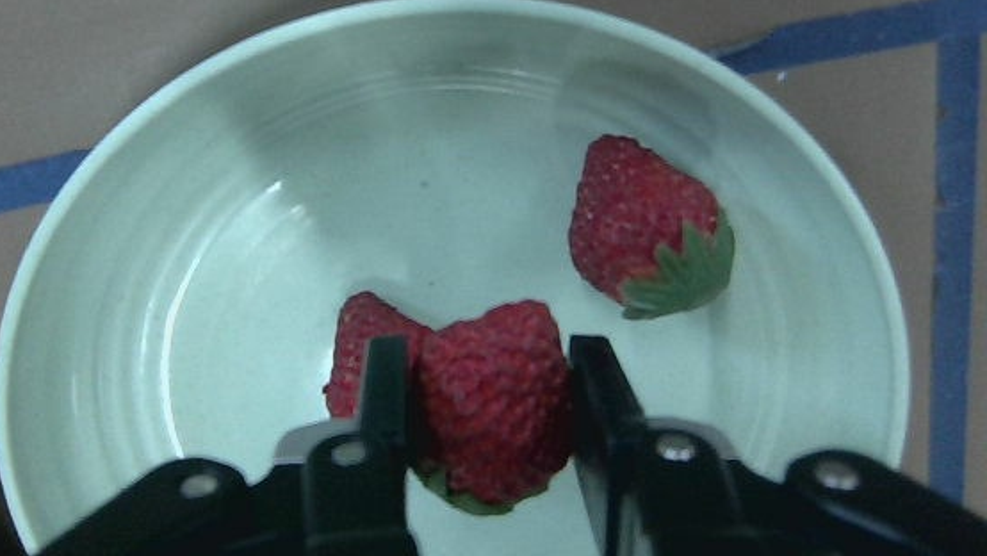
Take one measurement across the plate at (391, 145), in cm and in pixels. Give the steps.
Real size ~ 17.0 cm
Edge pixels: (11, 294), (862, 208)
Apparent size = sqrt((862 - 11)**2 + (294 - 208)**2) = 855 px
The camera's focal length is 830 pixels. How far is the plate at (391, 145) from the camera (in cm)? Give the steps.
Distance = focal length * real size / apparent size = 830 * 17.0 / 855 = 16.5 cm
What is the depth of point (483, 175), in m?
0.18
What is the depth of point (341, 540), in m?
0.09
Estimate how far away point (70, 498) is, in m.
0.19
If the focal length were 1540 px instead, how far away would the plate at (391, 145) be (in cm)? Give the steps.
Distance = focal length * real size / apparent size = 1540 * 17.0 / 855 = 30.6 cm
